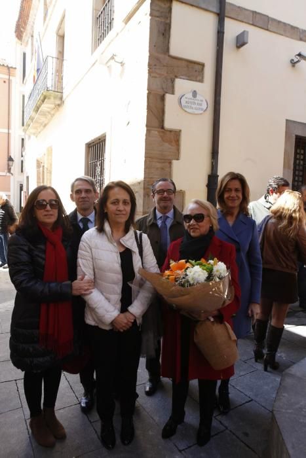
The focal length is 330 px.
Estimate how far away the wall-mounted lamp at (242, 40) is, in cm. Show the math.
Opposite edges: (242, 31), (242, 47)
Physical size ≈ 25.7 cm
Apparent size = 47 − 31 = 16 px
Depth = focal length × physical size ÷ apparent size = 330 × 25.7 ÷ 16 = 530.1 cm
